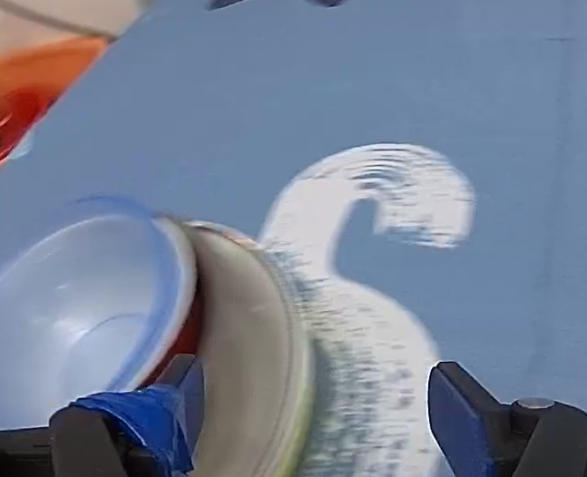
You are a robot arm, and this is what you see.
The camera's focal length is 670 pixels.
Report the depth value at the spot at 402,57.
40 cm

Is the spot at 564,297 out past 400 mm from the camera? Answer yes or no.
no

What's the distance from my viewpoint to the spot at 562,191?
28 cm

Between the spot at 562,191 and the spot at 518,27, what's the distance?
15 cm

